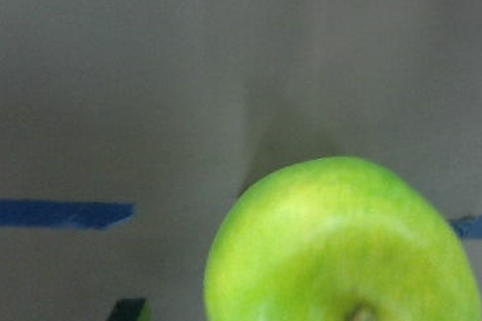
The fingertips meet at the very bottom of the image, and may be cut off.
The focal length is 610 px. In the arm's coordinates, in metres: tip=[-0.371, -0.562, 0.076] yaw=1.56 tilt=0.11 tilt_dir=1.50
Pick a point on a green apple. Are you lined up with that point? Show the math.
Green apple: at (342, 299)
Going straight down, the gripper lands at: (327, 293)
Gap right in the image ≈ 0.004 m
Gap up in the image ≈ -0.002 m
Image right, in the arm's axes = (cos(yaw), sin(yaw)) = (cos(1.56), sin(1.56)) = (0.011, 1.000)
Image up, in the arm's axes = (-sin(yaw), cos(yaw)) = (-1.000, 0.011)
Move = gap right * image right + gap up * image up = 0.004 * (0.011, 1.000) + (-0.002) * (-1.000, 0.011) = (0.002, 0.004) m
New position = tip + move = (-0.371, -0.562) + (0.002, 0.004) = (-0.369, -0.558) m
Distance to move = sqrt(0.002^2 + 0.004^2) = 0.004 m
Lined up (within 0.02 m)? 0.004 < 0.02, so yes
